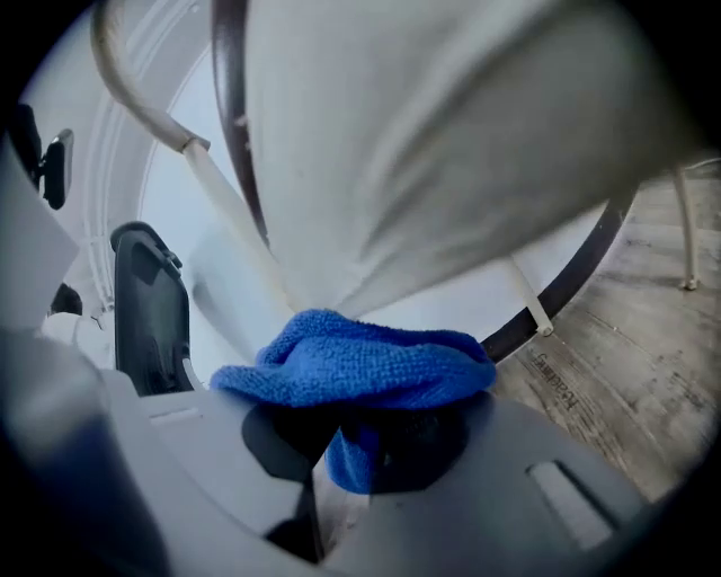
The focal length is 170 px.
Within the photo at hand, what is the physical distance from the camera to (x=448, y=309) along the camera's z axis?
0.336 meters

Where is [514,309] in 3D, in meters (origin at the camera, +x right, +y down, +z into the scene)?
(0.328, 0.058, 0.290)

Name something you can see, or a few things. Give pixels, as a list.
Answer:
- wide blurred bar (451, 148)
- cloth (355, 366)

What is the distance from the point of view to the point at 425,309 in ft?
1.150

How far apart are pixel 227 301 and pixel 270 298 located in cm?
24.5

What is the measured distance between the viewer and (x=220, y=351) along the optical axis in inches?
25.49

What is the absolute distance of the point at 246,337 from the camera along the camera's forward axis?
0.556 metres

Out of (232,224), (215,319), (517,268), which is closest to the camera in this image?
(517,268)

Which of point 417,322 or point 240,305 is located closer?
point 417,322

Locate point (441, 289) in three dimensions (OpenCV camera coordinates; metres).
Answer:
(0.165, 0.014, 0.332)

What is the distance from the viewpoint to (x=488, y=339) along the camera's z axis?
32.5 cm

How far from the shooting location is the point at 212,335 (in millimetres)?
638

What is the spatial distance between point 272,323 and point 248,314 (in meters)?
0.110

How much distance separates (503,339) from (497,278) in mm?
150

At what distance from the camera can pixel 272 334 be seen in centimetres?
51.0

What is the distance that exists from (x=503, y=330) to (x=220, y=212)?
89.4 cm

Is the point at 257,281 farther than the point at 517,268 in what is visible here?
Yes

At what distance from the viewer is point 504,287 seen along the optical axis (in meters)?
0.287
